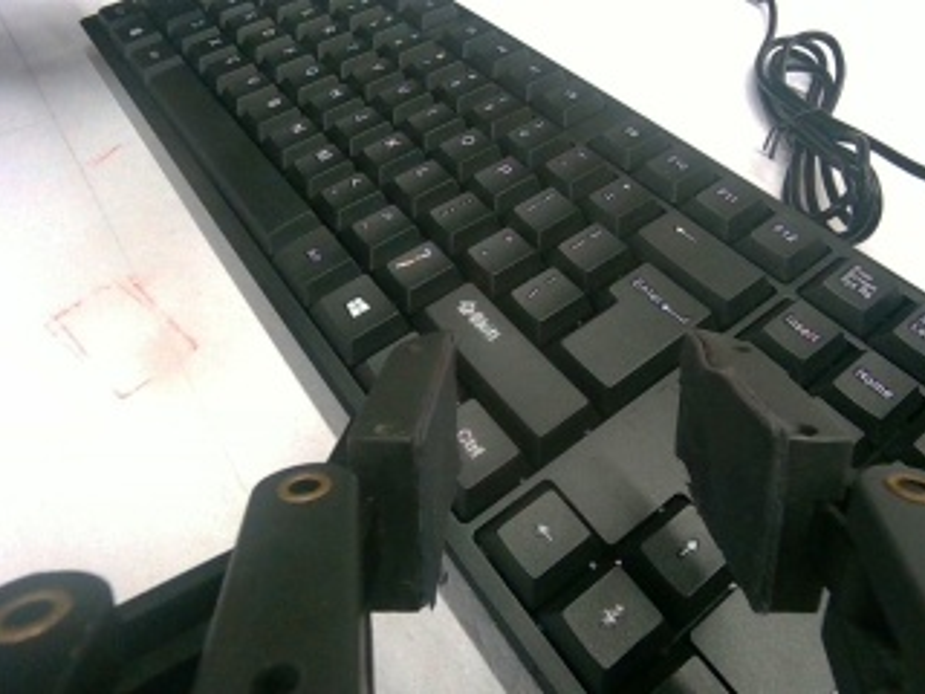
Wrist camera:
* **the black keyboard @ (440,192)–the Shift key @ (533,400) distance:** 7 cm
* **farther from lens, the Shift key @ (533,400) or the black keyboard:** the black keyboard
